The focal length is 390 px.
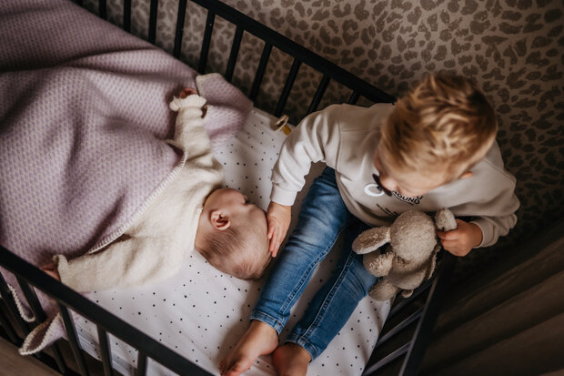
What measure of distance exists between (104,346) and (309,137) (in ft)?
1.98

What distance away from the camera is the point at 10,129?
87 cm

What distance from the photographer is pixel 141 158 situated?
950 mm

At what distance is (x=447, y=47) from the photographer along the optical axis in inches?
39.1

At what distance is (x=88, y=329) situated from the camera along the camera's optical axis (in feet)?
2.83

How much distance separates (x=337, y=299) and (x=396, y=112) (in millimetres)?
531

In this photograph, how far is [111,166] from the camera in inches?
36.3

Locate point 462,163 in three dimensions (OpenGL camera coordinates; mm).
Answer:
(281, 38, -600)

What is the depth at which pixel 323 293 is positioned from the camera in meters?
0.99

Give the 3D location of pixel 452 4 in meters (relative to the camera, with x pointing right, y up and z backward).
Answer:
(0.41, 0.44, -0.93)

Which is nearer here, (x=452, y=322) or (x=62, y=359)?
(x=62, y=359)

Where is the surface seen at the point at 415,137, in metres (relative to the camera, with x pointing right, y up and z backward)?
(0.20, 0.07, -0.57)

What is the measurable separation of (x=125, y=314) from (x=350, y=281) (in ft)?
1.80

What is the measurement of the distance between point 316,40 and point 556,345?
95cm

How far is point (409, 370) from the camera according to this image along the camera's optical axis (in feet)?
2.25

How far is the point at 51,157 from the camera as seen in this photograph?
2.93ft

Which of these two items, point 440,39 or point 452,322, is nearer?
point 440,39

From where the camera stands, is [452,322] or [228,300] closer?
[228,300]

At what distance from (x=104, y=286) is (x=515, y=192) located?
3.70 feet

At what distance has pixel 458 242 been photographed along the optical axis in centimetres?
80

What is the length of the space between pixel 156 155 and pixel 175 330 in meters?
0.43
